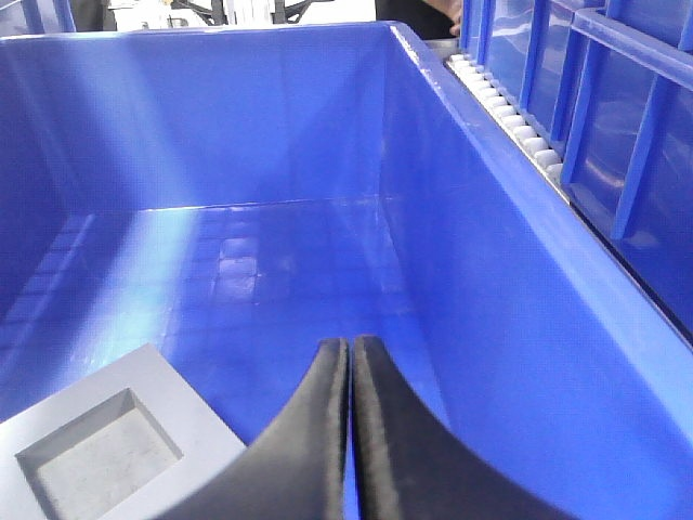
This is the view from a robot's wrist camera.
Question: Say whether the blue bin at pixel [476, 249] is less than 63mm from the pincer tips.
Answer: No.

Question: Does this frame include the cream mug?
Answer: No.

